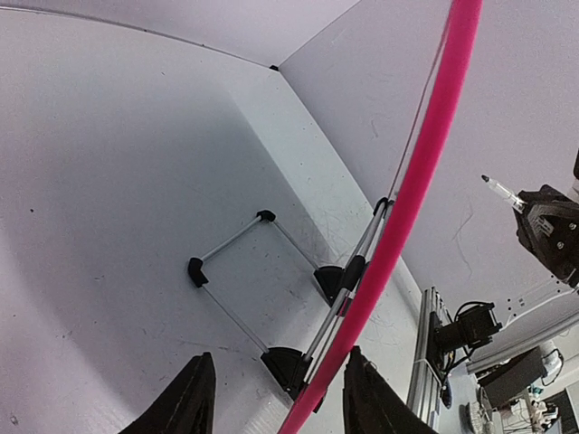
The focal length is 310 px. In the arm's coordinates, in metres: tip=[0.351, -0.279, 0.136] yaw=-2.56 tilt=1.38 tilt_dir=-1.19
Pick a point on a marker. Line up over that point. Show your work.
Marker: pixel (507, 194)
Where the gripper would land: (134, 402)
Offset right in the picture ≈ 0.139 m
Offset up in the picture ≈ 0.122 m
Picture right, in the arm's axes = (cos(yaw), sin(yaw)) = (cos(-2.56), sin(-2.56)) = (-0.836, -0.549)
Picture up, in the arm's axes = (-sin(yaw), cos(yaw)) = (0.549, -0.836)
Move = offset right · picture right + offset up · picture up = 0.139 · (-0.836, -0.549) + 0.122 · (0.549, -0.836) = (-0.049, -0.178) m
Target = tip + move = (0.351, -0.279) + (-0.049, -0.178) = (0.302, -0.457) m
Distance to move = √((-0.049)² + (-0.178)²) = 0.185 m
Lined up before moving (within 0.02 m)? 0.185 ≥ 0.02, so no
